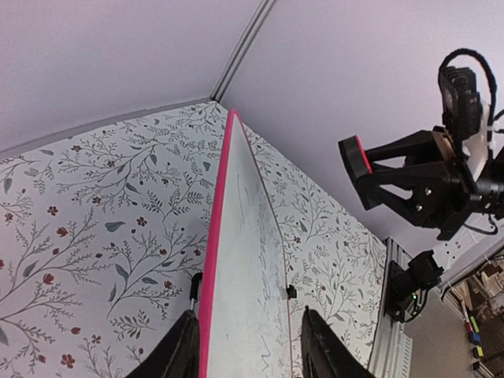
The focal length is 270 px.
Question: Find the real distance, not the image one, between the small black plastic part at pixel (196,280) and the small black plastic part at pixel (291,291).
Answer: 6.0in.

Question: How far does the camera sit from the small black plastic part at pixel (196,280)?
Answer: 14.4in.

